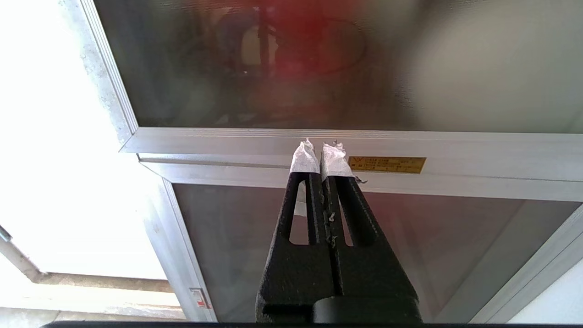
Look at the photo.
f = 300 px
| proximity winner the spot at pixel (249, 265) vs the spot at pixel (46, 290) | The spot at pixel (249, 265). |
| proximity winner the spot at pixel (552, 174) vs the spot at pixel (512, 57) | The spot at pixel (512, 57). |
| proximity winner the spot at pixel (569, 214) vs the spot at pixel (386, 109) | The spot at pixel (386, 109). |
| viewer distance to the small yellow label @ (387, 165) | 321mm. |
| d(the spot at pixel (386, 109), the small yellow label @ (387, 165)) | 60mm. |
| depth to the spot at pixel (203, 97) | 313mm. |
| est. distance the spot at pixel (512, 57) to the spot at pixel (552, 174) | 155mm. |
